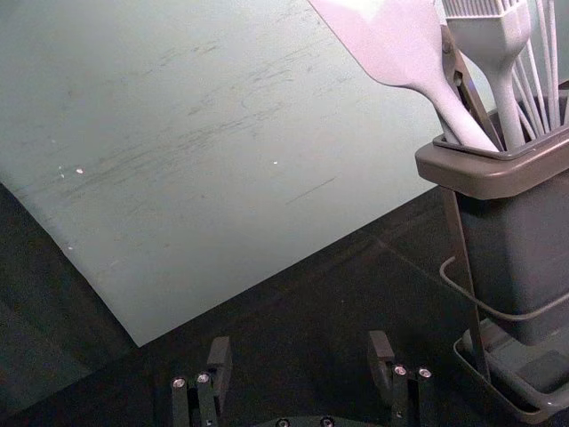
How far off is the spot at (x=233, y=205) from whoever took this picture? 70.5 centimeters.
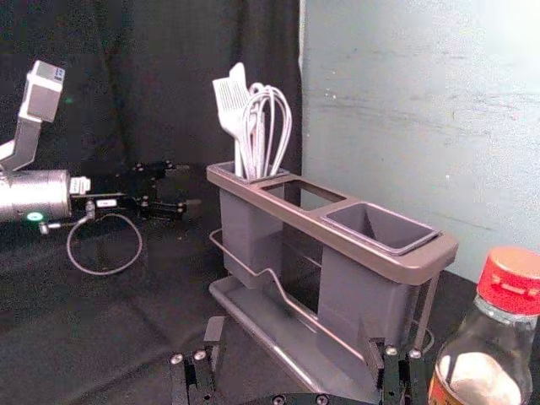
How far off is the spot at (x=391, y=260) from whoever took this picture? 18.6 centimeters.
